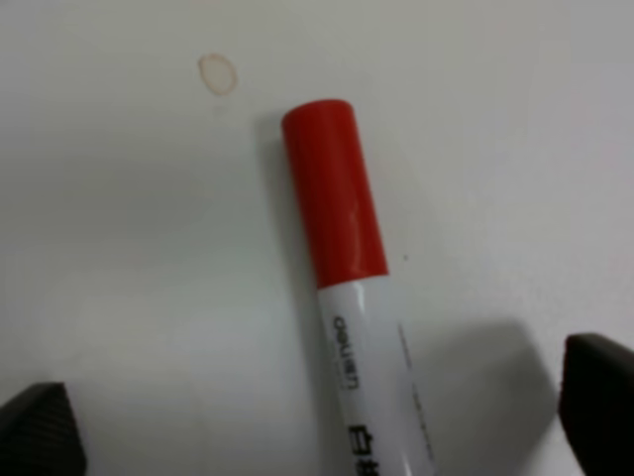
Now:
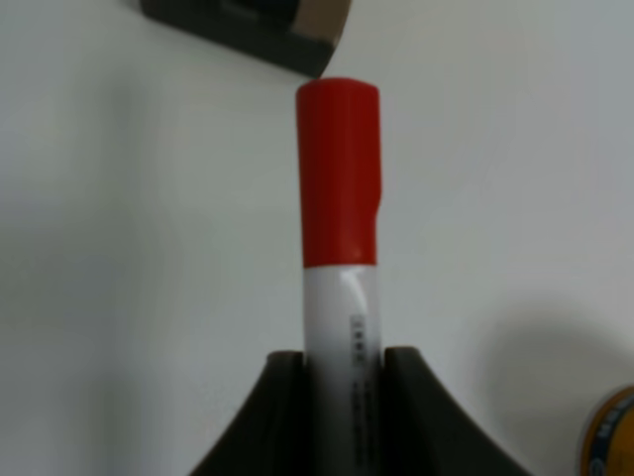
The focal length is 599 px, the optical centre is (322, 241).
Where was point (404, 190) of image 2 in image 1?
out of view
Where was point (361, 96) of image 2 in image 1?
moved
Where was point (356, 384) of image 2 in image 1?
moved
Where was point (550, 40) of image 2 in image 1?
out of view
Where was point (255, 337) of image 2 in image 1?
out of view
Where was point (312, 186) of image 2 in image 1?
moved
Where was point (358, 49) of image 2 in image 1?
out of view
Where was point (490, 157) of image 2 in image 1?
out of view
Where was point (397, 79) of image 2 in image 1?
out of view
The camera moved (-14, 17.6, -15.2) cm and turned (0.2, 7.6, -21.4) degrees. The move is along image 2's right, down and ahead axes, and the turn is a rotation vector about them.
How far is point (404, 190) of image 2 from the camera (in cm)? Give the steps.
Match in image 1: out of view, so can't triangulate
Estimated depth ≈ 23.8 cm
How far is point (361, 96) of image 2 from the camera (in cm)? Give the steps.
Match in image 1: it moved, so can't triangulate
Estimated depth ≈ 10.9 cm
